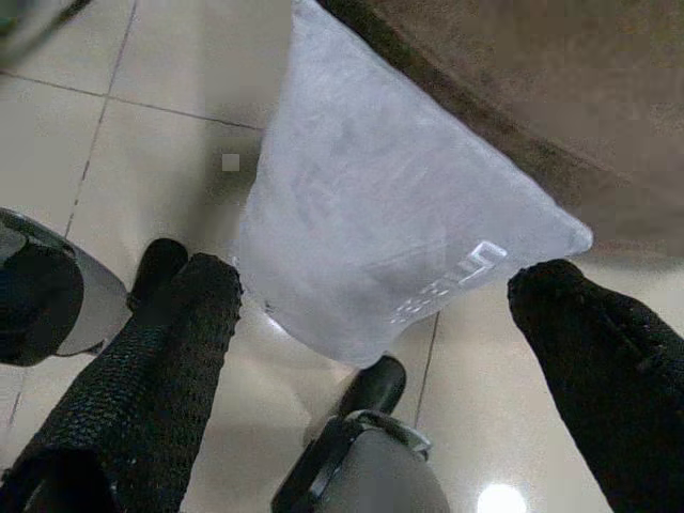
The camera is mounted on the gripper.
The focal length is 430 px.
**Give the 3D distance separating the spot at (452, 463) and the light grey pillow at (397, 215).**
Somewhere around 45.1 centimeters.

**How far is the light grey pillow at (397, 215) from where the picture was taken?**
Depth: 33.1 centimeters.

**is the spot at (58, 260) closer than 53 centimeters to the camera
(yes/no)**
Yes

